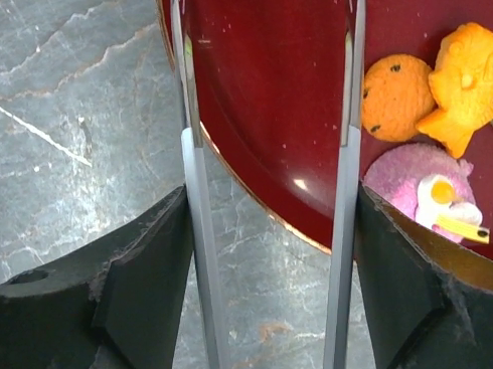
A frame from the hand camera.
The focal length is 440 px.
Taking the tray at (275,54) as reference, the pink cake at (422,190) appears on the right side in the photo.
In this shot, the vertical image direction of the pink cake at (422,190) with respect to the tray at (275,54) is down.
